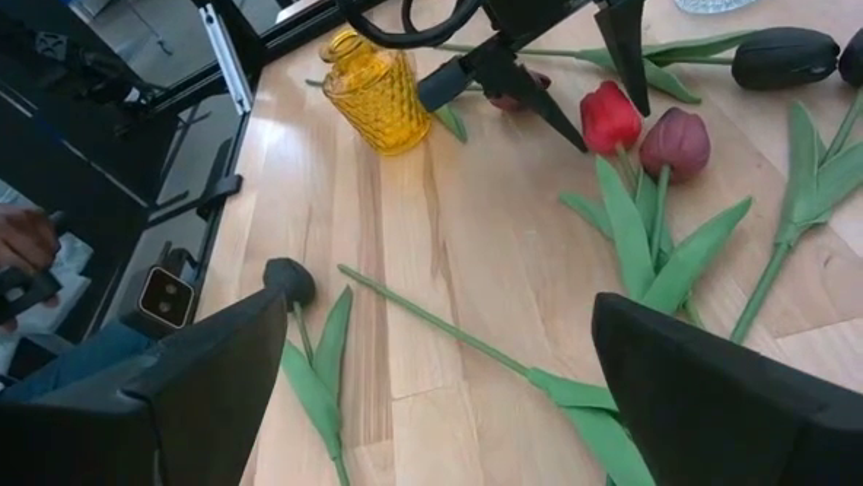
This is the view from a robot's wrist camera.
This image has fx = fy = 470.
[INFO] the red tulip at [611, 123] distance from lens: 28.2 cm
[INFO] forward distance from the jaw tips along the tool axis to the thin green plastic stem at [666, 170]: 15.3 cm
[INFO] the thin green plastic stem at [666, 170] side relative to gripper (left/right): Right
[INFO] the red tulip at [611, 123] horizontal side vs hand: Right
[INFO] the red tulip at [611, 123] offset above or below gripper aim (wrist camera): 1.4 cm up
